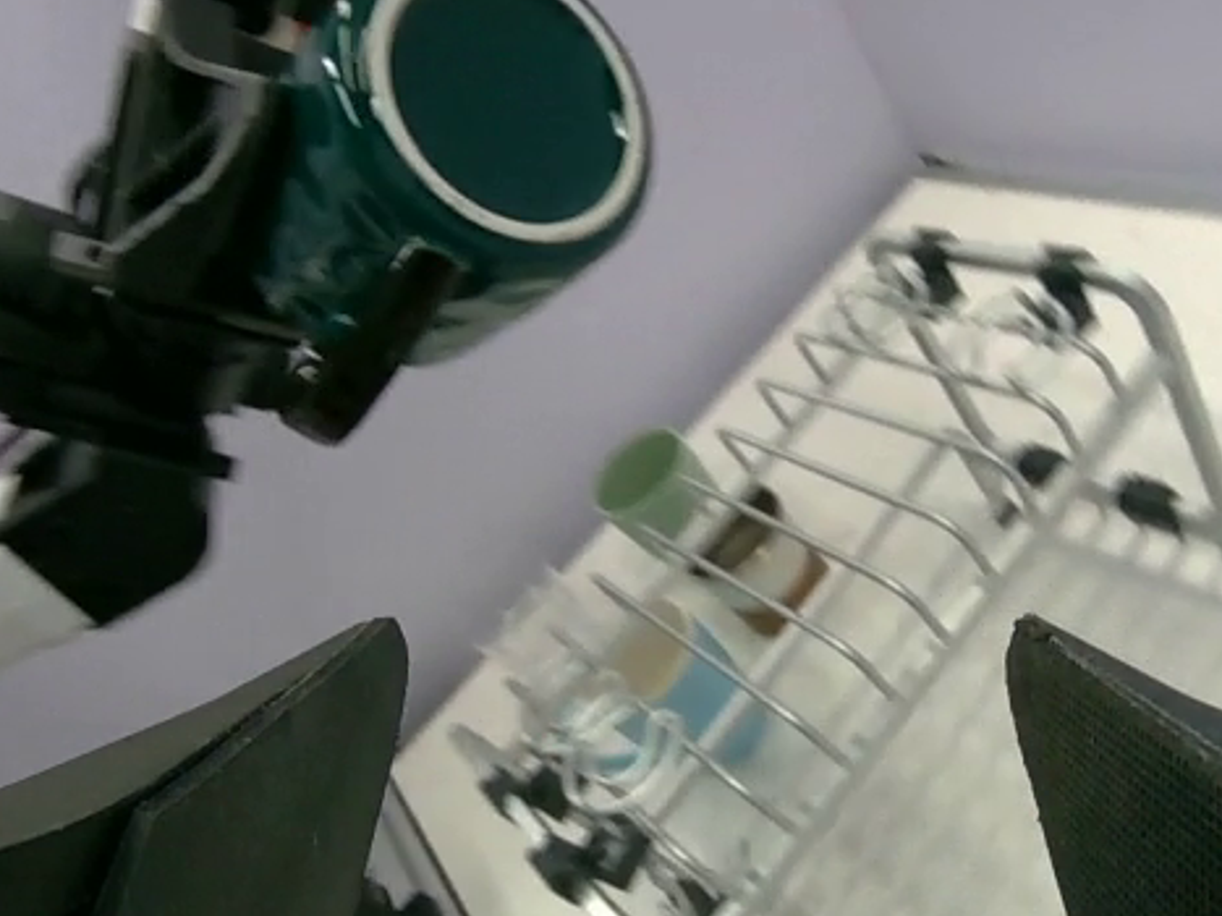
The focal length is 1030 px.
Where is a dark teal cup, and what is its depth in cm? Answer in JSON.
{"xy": [469, 111], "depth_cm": 22.9}
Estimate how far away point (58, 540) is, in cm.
36.2
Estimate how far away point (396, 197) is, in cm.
22.5
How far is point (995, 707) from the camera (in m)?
0.576
